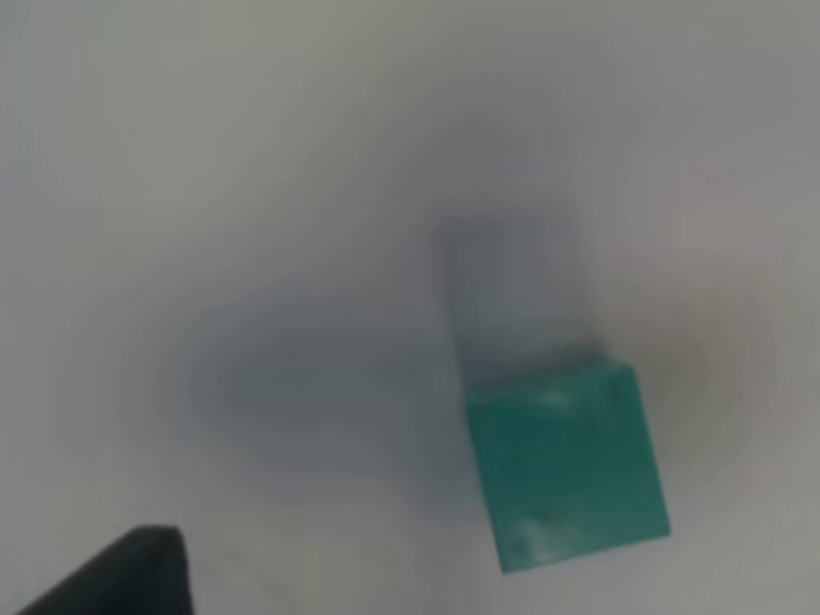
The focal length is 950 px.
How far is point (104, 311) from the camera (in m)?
0.257
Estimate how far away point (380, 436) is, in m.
0.261
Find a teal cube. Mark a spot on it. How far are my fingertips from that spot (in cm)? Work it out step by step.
Where the fingertips would meet: at (539, 556), depth ≈ 12.4 cm
Teal cube: at (565, 459), depth ≈ 22.4 cm
Ahead = object depth - fingertip depth = 22.4 - 12.4 = 10.0 cm
Right of the fingertips ≈ 0.9 cm
Down from the fingertips ≈ 0.2 cm
Distance = √(ahead² + right² + down²) = √(10.0² + 0.9² + 0.2²) = 10.0 cm
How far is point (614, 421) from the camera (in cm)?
22.5
